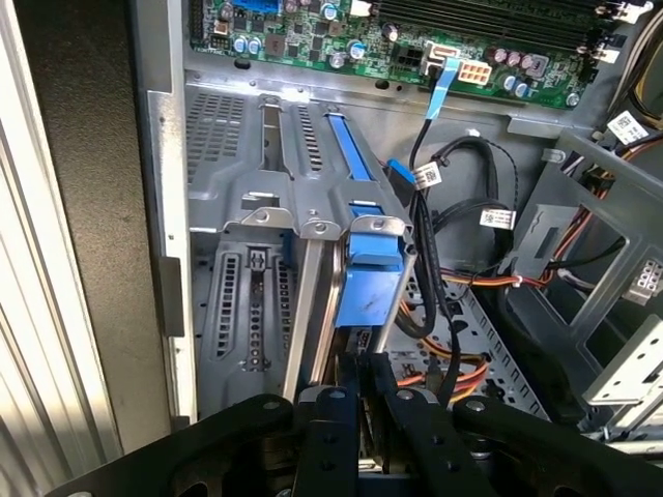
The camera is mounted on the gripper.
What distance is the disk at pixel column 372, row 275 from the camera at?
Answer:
It's about 5.5 inches away.
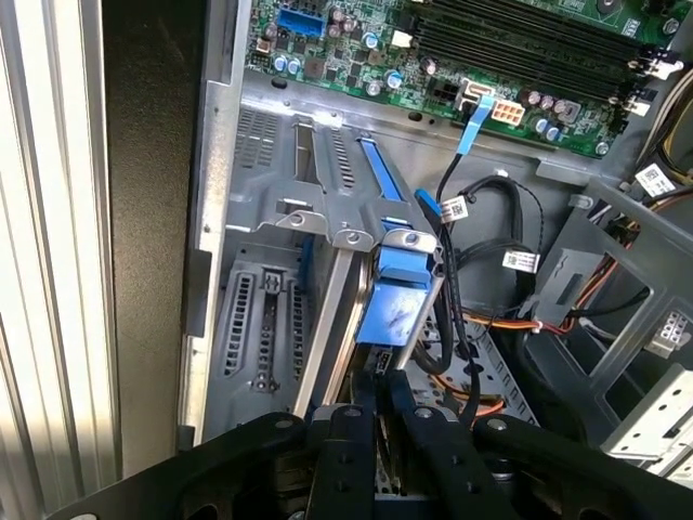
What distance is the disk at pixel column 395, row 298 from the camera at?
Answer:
It's about 5.8 inches away.
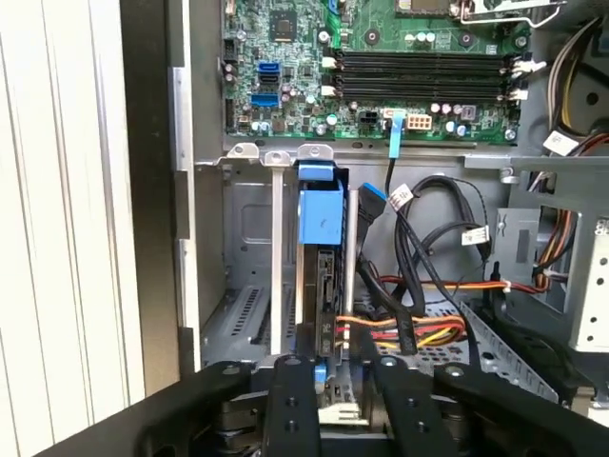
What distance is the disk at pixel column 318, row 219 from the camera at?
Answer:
It's about 7.3 inches away.
